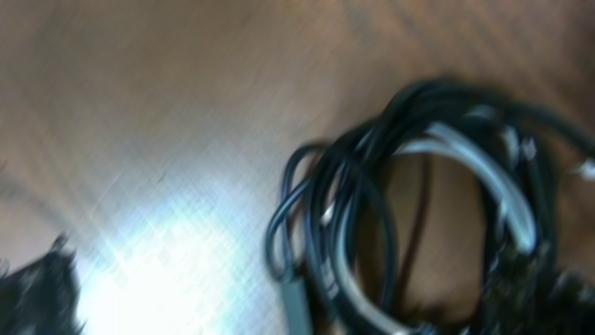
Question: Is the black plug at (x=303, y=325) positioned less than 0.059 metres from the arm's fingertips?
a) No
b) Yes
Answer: a) No

